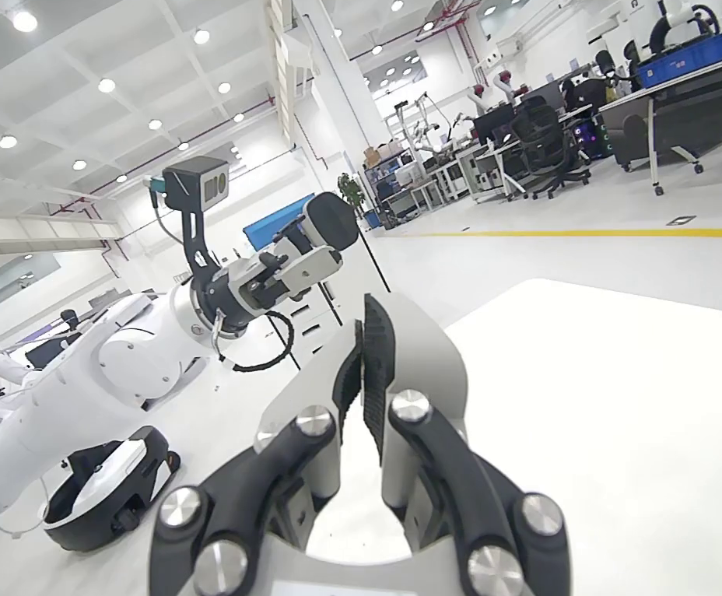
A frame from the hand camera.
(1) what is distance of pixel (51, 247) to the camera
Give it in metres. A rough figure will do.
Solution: 5.68 m
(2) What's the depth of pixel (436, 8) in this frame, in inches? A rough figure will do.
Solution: 261 in
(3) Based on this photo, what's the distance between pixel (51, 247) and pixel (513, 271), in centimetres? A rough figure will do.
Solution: 683 cm
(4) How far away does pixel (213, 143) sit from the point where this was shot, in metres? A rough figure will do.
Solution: 6.46 m
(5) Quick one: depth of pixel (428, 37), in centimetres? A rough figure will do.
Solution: 661 cm
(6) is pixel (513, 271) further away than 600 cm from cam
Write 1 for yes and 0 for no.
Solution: 0
